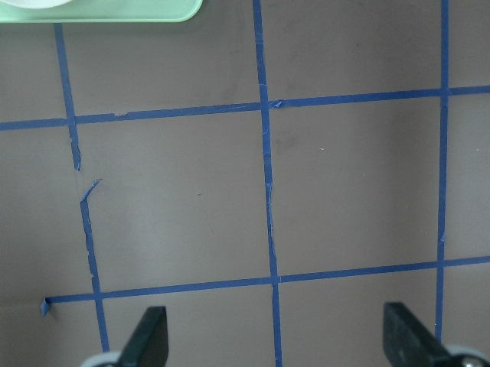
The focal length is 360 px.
How far off is the mint-green rectangular tray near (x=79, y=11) from whoever took this picture, in meters?
Approx. 0.420 m
Alignment to the mint-green rectangular tray, two components please: lateral and vertical. Use meters.
Left: 0.213 m / up: 0.236 m
